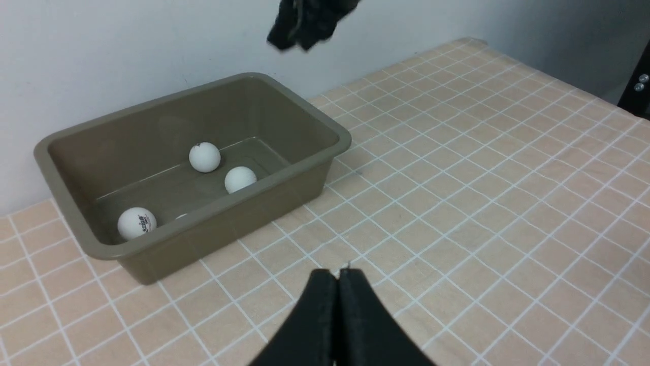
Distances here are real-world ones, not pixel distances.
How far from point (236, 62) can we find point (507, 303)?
0.47 metres

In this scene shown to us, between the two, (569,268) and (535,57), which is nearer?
(569,268)

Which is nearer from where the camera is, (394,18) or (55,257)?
(55,257)

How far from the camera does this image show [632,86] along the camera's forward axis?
2.922 ft

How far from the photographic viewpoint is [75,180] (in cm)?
55.5

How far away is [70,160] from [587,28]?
4.545 ft

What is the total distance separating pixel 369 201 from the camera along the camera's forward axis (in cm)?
60.6

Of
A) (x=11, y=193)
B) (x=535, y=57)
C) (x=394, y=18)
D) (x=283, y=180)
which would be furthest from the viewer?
(x=535, y=57)

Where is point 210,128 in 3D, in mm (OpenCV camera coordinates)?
(-163, -85, 640)

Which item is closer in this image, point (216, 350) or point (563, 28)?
point (216, 350)

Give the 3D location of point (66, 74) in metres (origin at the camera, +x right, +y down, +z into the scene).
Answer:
(-0.296, -0.130, 0.523)

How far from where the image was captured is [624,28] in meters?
1.50

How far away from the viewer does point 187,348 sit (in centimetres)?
43.5

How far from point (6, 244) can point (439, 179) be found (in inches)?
21.49

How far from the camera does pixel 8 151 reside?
53.1cm

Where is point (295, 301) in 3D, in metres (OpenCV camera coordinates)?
(-0.033, 0.118, 0.479)

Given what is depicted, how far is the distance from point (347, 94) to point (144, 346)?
1.796 ft

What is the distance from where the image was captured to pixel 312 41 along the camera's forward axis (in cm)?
40.8

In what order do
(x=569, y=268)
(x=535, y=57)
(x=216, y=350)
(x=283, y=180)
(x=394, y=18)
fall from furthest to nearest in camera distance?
1. (x=535, y=57)
2. (x=394, y=18)
3. (x=569, y=268)
4. (x=283, y=180)
5. (x=216, y=350)

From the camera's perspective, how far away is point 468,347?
442 millimetres

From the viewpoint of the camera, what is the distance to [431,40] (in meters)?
0.91

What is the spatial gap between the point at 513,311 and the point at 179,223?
34.6cm

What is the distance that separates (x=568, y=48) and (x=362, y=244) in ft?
3.66
